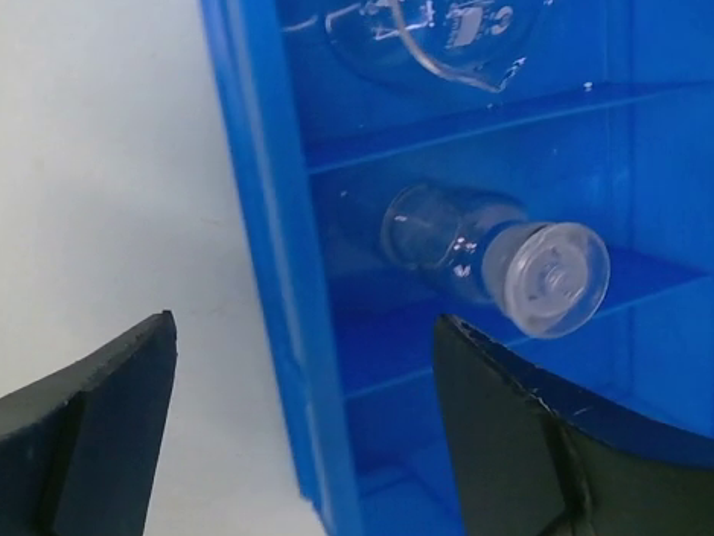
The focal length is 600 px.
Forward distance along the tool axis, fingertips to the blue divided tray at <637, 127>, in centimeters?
roughly 13.7 centimeters
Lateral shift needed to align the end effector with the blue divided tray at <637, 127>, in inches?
6.1 inches right
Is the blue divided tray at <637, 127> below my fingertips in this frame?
no
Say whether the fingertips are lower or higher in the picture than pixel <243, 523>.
higher
